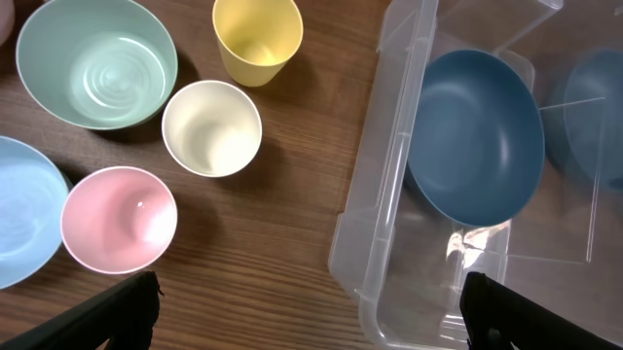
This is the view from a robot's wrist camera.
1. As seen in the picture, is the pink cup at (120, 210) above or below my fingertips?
The pink cup at (120, 210) appears above the fingertips in the picture.
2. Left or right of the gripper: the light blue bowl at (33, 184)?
From what I can see, left.
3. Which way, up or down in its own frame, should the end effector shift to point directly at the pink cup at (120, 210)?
You'd move down.
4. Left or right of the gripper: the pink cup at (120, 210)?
From what I can see, left.
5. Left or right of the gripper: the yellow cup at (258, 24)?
From what I can see, left.
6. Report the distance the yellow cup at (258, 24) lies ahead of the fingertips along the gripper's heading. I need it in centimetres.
28.6 cm or so.
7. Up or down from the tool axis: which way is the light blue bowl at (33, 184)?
You'd move down.
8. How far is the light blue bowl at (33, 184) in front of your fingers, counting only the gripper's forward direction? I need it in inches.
About 7.1 in along the axis.
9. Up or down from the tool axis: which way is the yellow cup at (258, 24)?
It's up in the gripper's frame.
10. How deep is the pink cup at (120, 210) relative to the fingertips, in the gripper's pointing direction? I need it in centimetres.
Roughly 17.9 cm ahead of the tips.
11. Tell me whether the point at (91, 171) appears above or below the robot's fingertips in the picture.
The point at (91, 171) appears above the robot's fingertips in the picture.
